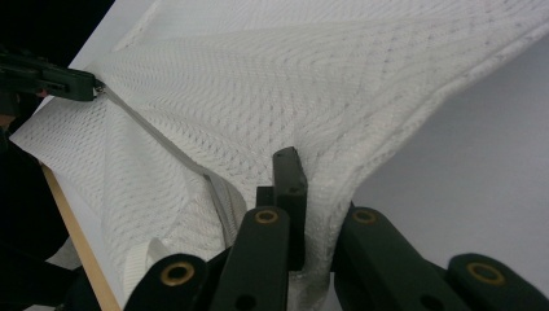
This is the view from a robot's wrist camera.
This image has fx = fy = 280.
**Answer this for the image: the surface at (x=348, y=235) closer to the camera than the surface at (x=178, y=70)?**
Yes

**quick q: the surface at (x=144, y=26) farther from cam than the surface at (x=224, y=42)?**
Yes

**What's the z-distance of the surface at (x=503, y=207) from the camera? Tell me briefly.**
Depth: 107 mm.

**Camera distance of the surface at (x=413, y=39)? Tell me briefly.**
The camera is 133 mm from the surface at (x=413, y=39).

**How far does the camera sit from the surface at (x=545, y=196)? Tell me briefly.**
The surface at (x=545, y=196) sits about 103 mm away.

